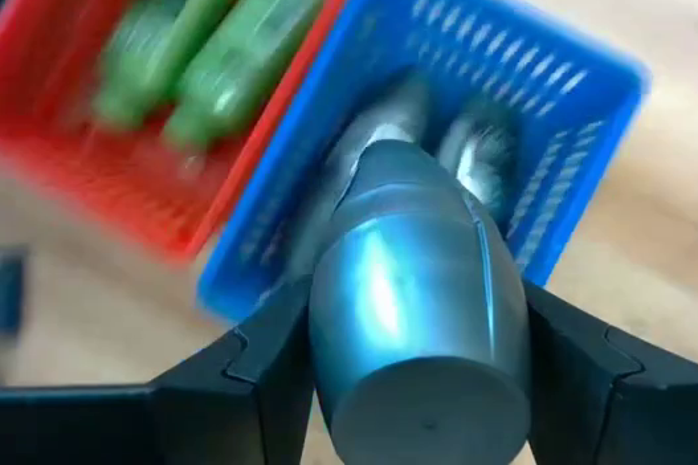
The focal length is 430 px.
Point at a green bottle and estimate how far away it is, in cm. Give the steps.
Position in the image: (171, 20)
Opposite edges: (120, 25), (184, 67)
Span in pixels = √((184 − 120)² + (67 − 25)²) = 77 px
True span ≈ 3.4 cm
Distance from the camera = focal length × true span / span in pixels = 430 × 3.4 / 77 = 19.0 cm
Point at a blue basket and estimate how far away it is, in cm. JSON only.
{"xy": [486, 47], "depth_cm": 17.5}
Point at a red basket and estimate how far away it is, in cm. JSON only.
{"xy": [21, 101], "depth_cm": 18.3}
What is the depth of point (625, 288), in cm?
21.3
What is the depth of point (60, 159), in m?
0.19
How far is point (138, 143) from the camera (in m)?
0.21
